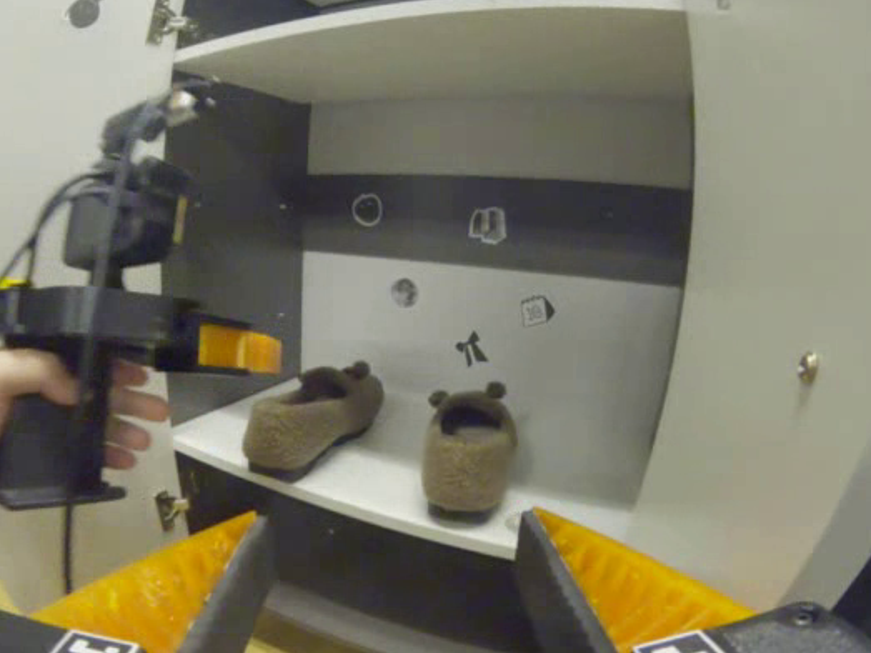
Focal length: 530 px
Prompt: Please work out how wide the brown fuzzy shoe at (457, 460) is. A rough figure will do.
Response: 7 centimeters

